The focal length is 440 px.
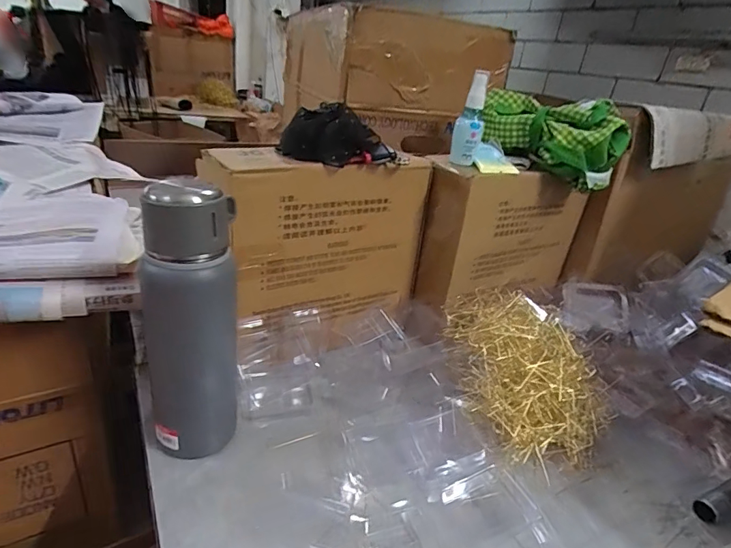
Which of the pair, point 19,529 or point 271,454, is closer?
point 271,454

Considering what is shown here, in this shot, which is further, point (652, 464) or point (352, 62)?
point (352, 62)

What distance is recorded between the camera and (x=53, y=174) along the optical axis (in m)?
0.806

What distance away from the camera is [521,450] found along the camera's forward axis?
476mm

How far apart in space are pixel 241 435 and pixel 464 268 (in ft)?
1.196

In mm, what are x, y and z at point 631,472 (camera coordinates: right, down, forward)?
(305, 228, 507)

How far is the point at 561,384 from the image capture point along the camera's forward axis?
1.662 ft

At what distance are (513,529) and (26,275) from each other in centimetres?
51.9

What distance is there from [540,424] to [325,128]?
0.414 meters

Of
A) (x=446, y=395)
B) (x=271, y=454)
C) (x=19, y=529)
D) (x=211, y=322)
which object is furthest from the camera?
(x=19, y=529)

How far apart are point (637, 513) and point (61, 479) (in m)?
0.711

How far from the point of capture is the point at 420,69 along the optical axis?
77.5 cm

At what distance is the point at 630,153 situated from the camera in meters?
0.685

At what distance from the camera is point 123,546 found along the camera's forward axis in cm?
69.4

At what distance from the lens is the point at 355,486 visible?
0.447 meters

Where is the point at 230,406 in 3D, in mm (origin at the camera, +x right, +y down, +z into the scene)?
(-139, 137, 458)

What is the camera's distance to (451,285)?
62.7cm

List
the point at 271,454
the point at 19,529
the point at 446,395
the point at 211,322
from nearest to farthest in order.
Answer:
the point at 211,322 < the point at 271,454 < the point at 446,395 < the point at 19,529

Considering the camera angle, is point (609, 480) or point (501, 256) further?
point (501, 256)

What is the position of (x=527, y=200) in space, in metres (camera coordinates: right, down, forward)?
(0.238, -0.108, 0.650)

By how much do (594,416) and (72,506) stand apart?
27.89 inches

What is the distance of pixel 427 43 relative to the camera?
771 millimetres

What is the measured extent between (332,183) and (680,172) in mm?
612
